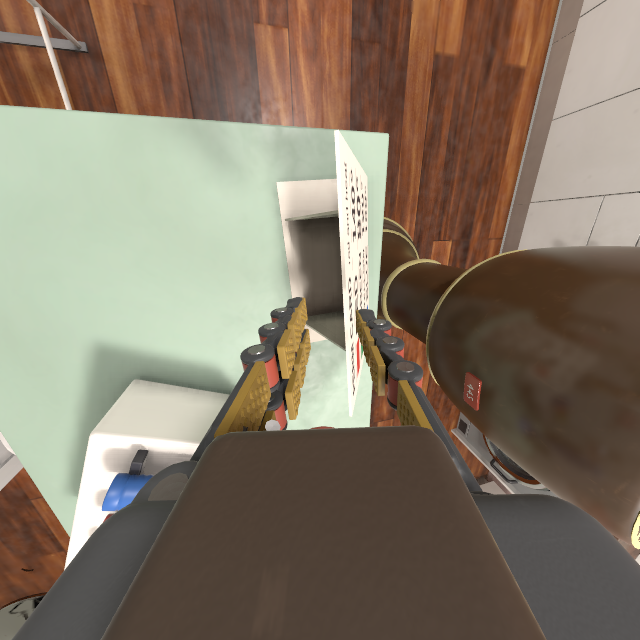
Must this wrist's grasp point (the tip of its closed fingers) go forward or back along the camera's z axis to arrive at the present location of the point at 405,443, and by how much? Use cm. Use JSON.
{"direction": "back", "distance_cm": 14.0}

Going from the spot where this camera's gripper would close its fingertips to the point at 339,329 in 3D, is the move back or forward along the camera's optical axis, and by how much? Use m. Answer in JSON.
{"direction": "forward", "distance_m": 0.189}

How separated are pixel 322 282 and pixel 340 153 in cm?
23.7

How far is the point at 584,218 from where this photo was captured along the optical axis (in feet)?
3.347

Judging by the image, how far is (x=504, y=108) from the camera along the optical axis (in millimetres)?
1170

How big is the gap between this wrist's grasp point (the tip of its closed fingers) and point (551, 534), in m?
0.137

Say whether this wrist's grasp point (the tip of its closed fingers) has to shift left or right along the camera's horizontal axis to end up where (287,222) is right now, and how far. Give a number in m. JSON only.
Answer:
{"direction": "left", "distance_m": 0.058}

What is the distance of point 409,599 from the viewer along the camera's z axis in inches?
0.67

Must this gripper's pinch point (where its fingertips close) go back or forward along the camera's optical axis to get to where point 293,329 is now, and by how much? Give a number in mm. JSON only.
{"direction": "back", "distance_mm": 35}

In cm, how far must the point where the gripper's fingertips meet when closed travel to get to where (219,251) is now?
26.5

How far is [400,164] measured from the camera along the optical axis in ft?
3.735

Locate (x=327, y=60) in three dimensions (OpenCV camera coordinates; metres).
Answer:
(0.029, -1.019, 0.937)

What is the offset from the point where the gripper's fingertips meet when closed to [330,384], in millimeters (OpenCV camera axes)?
(13, 122, 318)

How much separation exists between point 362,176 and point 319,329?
0.700ft

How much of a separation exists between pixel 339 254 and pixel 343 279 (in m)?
0.202

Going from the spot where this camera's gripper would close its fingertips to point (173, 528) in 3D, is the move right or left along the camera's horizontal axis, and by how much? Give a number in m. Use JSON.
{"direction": "left", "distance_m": 0.023}

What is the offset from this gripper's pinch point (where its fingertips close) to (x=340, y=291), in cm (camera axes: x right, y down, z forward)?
(2.7, -5.9, 25.0)

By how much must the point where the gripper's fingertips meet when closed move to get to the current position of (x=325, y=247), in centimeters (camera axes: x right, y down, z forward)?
(0.0, -12.7, 21.7)

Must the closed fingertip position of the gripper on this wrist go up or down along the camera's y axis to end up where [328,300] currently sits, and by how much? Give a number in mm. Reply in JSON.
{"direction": "up", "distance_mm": 44}

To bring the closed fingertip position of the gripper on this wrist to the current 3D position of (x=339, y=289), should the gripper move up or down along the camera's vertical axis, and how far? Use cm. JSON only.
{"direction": "up", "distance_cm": 6.3}
